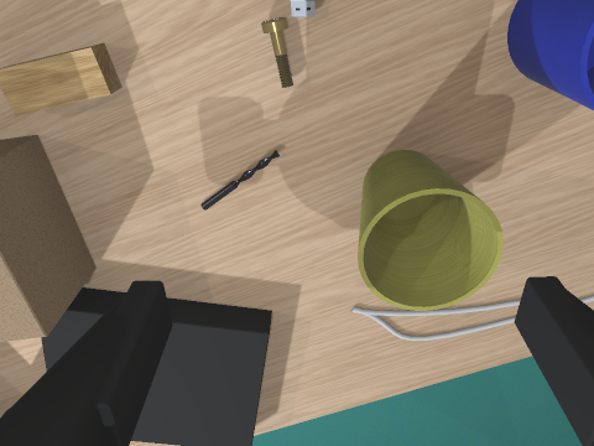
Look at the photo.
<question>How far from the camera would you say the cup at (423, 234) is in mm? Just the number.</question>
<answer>317</answer>
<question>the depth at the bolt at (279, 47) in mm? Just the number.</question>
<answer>275</answer>
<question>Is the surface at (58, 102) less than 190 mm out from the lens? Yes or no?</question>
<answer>No</answer>
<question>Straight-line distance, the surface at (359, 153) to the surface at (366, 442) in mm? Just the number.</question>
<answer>1434</answer>
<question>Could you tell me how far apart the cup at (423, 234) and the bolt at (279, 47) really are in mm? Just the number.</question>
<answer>156</answer>
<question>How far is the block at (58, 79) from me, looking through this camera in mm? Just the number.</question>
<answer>279</answer>
